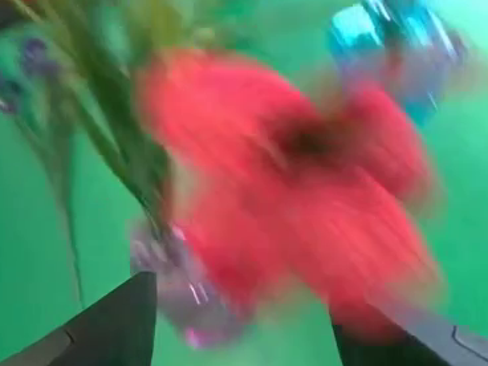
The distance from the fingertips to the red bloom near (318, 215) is 4 centimeters.
